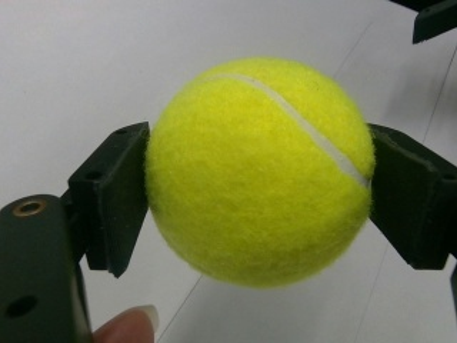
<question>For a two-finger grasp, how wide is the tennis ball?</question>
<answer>about 67 mm</answer>
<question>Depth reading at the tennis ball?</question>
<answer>about 79 mm</answer>
